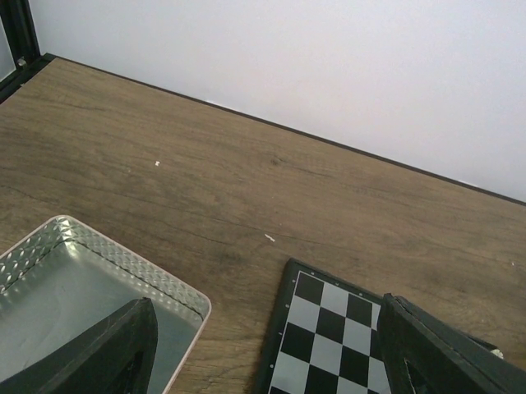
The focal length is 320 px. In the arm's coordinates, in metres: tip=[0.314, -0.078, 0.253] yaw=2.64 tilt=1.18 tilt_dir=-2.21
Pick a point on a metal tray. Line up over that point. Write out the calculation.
Metal tray: at (66, 275)
Spot straight below the gripper: below the image
Error right in the image ≈ -0.130 m
Error up in the image ≈ 0.116 m
Image right, in the arm's axes = (cos(yaw), sin(yaw)) = (cos(2.64), sin(2.64)) = (-0.877, 0.481)
Image up, in the arm's axes = (-sin(yaw), cos(yaw)) = (-0.481, -0.877)
Move = error right · image right + error up · image up = -0.130 · (-0.877, 0.481) + 0.116 · (-0.481, -0.877) = (0.058, -0.164) m
New position = tip + move = (0.314, -0.078) + (0.058, -0.164) = (0.372, -0.242) m
Distance to move = √(0.058² + (-0.164)²) = 0.174 m
Lined up before the move (within 0.02 m)? 0.174 ≥ 0.02, so no
